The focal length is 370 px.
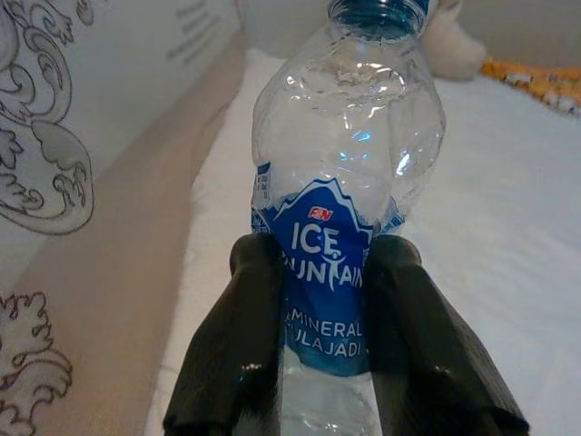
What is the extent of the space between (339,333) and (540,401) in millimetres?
239

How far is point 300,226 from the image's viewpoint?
0.084 m

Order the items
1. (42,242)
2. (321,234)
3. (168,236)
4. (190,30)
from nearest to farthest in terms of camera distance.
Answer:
(321,234) < (42,242) < (168,236) < (190,30)

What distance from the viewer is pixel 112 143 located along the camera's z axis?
1.087 feet

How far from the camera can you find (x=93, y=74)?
30.6cm

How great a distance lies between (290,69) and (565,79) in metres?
1.316

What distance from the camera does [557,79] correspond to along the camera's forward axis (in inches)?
42.40

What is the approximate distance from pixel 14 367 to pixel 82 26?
260 millimetres

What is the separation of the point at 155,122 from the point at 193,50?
9.54 inches

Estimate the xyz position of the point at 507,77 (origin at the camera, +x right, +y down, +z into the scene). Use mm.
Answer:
(617, -409, 1076)

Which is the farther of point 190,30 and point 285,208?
point 190,30

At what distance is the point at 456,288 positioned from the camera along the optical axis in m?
0.324

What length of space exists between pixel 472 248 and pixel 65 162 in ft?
1.219

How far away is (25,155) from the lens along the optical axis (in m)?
0.219

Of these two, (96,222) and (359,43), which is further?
(96,222)

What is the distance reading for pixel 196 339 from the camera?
0.219 ft

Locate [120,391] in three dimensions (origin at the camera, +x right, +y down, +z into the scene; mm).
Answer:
(-97, 95, 200)

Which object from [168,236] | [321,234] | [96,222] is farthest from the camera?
[168,236]

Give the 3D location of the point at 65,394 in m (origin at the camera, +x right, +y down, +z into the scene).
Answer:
(-0.112, 0.086, 0.177)

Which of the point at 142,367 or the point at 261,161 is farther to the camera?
the point at 142,367

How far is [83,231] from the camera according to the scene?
0.249 m

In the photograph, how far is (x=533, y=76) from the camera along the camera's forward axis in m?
1.072

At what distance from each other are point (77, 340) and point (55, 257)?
52mm
